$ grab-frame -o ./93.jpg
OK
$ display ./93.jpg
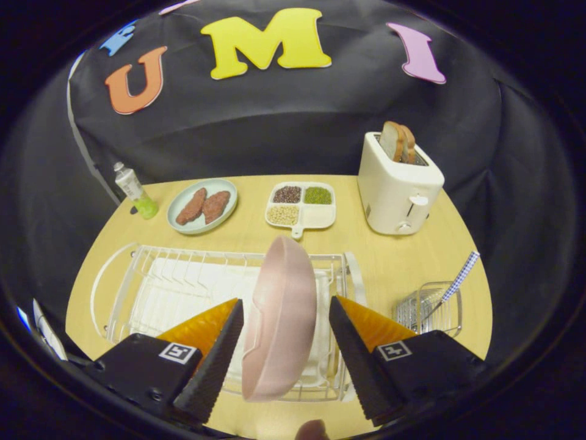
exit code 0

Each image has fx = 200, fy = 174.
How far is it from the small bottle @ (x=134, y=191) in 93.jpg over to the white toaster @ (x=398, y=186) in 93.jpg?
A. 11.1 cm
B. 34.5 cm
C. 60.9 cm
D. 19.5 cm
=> C. 60.9 cm
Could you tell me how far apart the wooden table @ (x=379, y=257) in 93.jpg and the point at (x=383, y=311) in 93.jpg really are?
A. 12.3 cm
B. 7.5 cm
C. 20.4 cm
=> A. 12.3 cm
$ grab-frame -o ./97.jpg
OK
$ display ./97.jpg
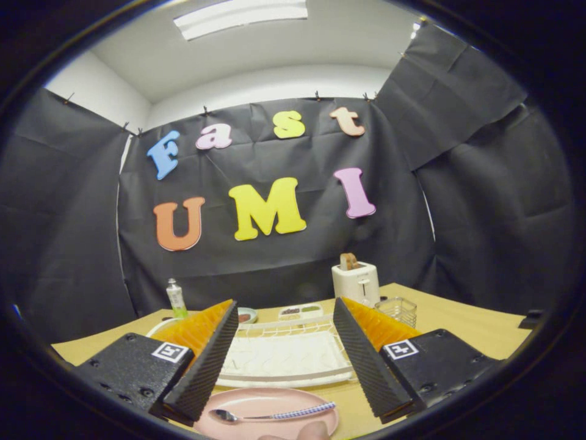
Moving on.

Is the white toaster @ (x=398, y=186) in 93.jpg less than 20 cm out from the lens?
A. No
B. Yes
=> A. No
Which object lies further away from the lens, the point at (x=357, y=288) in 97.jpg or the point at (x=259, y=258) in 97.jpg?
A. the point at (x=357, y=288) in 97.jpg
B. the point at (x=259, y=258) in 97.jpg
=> B. the point at (x=259, y=258) in 97.jpg
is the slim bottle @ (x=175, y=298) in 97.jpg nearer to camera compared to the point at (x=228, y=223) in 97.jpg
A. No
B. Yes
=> B. Yes
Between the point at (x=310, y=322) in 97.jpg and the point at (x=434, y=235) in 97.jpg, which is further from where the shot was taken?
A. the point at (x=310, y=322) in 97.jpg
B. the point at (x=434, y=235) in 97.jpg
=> B. the point at (x=434, y=235) in 97.jpg
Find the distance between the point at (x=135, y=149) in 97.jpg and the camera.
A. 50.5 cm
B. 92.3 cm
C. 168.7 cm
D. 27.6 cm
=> B. 92.3 cm
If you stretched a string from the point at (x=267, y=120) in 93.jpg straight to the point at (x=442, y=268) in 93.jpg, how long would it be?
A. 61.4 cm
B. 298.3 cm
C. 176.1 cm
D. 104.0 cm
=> A. 61.4 cm
